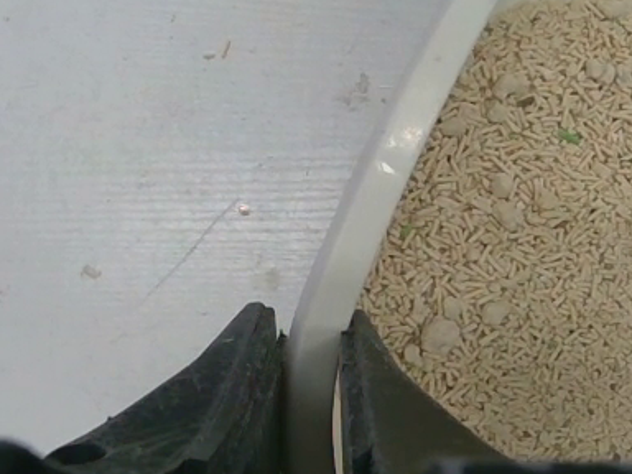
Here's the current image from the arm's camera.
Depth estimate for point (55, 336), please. Approximately 30.9 centimeters
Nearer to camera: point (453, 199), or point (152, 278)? Point (453, 199)
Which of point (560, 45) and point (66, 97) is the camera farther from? Point (66, 97)
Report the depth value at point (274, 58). Approximately 31.8 centimeters
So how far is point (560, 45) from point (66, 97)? Approximately 20.9 centimeters
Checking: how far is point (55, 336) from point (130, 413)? Approximately 23.7 centimeters
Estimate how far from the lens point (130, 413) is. Approximately 9.0 centimeters
